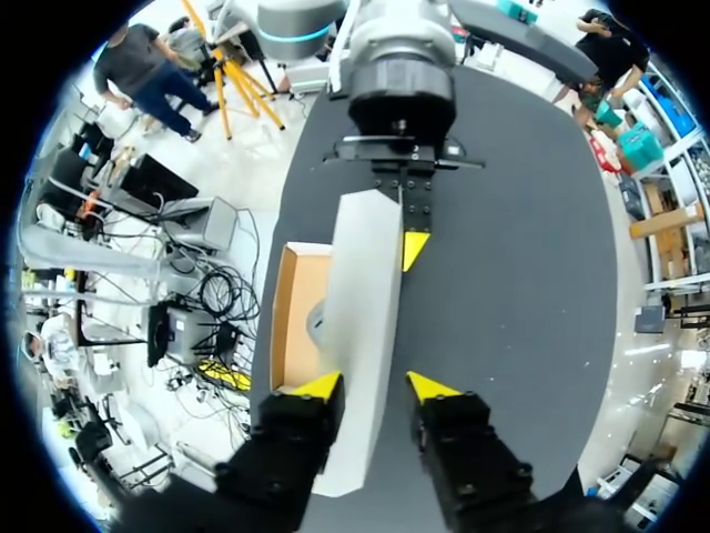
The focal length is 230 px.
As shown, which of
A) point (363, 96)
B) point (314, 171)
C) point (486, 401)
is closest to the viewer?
point (363, 96)

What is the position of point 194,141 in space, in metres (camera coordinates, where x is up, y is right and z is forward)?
(1.243, -1.529, 1.287)

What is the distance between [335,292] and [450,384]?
240mm

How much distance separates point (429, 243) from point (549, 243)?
226 millimetres

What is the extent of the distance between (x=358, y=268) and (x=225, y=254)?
3.768ft

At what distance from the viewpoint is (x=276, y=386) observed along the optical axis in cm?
27.9

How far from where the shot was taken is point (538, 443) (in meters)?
0.27

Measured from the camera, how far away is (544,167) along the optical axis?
0.33 metres

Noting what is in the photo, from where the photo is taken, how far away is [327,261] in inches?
12.38

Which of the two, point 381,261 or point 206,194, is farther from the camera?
point 206,194

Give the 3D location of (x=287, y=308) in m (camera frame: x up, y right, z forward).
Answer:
(-0.032, -0.113, 0.302)

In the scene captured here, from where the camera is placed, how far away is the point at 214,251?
3.256 ft

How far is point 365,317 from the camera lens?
146mm

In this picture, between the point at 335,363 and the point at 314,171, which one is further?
the point at 314,171

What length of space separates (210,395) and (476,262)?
1.52 m

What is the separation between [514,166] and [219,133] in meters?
2.01

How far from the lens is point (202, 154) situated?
4.109 ft

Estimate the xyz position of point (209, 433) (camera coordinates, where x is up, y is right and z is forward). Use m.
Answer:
(-0.987, -1.073, 1.024)

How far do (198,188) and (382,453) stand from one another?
1816 millimetres

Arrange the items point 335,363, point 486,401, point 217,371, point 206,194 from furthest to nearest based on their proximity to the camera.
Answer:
point 206,194 > point 217,371 > point 486,401 > point 335,363

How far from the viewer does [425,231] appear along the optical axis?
0.591ft

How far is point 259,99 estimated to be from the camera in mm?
997

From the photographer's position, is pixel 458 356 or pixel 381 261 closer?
pixel 381 261
